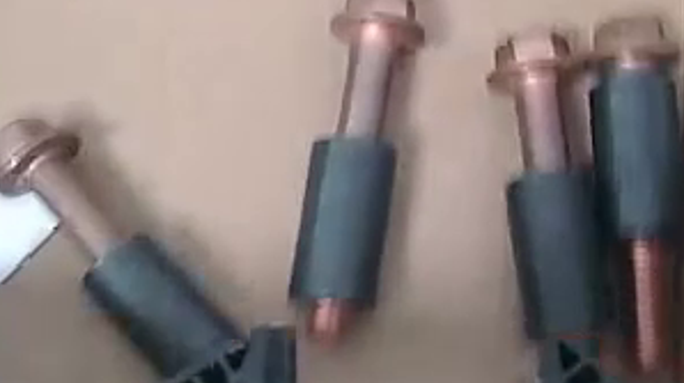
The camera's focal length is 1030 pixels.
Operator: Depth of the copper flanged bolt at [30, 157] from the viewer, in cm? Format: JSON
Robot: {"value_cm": 21.3}
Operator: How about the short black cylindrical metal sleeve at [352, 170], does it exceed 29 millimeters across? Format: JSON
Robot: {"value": false}
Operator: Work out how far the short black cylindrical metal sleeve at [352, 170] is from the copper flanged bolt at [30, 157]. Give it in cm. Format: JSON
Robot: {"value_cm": 6.6}
